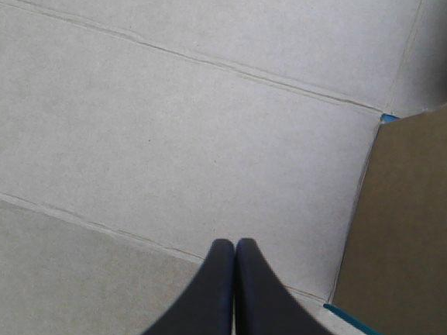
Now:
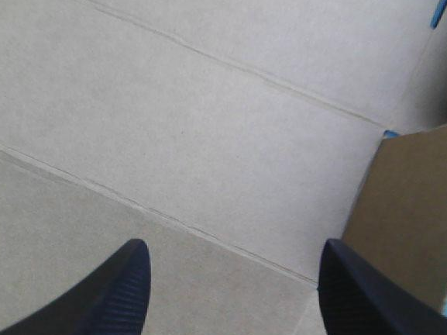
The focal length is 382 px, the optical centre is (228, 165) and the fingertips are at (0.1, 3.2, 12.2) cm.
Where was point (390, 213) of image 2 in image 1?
[398, 213]
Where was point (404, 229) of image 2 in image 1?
[418, 231]
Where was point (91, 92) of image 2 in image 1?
[42, 106]
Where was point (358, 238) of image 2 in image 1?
[364, 244]
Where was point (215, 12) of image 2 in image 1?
[174, 3]
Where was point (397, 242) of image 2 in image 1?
[410, 248]
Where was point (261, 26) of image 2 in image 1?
[227, 13]
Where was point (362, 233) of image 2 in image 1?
[369, 238]
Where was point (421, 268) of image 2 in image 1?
[444, 283]
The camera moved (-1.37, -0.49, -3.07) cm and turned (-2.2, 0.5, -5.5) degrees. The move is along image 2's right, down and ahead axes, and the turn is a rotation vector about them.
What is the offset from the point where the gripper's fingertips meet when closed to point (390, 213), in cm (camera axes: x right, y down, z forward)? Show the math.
In image 1: (398, 213)
Lens distortion: small
With the camera's turn undone = (398, 213) rotated by (2.2, -0.5, 5.5) degrees = (389, 214)
Disparity in x = 389 - 390 = -1 px, too small to triangulate
Depth by eye ≈ 18.9 cm
Right of the camera = (x - centre x) · depth / focal length = (390 - 228) · 18.9 / 382 = 8.0 cm
Down from the camera = (y - centre y) · depth / focal length = (213 - 165) · 18.9 / 382 = 2.4 cm
Offset = (right, down, depth) - fingertips = (8.0, 2.4, 18.9) - (0.1, 3.2, 12.2) = (7.9, -0.8, 6.7) cm
Between the fingers? no
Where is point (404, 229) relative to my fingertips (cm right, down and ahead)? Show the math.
In image 1: (418, 231)
Lens distortion: small
With the camera's turn undone = (418, 231) rotated by (2.2, -0.5, 5.5) degrees = (406, 233)
Disparity in y = 233 - 229 = 4 px, too small to triangulate
Depth by eye ≈ 17.2 cm
Right of the camera = (x - centre x) · depth / focal length = (404 - 228) · 17.2 / 382 = 7.9 cm
Down from the camera = (y - centre y) · depth / focal length = (229 - 165) · 17.2 / 382 = 2.9 cm
Offset = (right, down, depth) - fingertips = (7.9, 2.9, 17.2) - (0.1, 3.2, 12.2) = (7.8, -0.3, 5.0) cm
Between the fingers? no
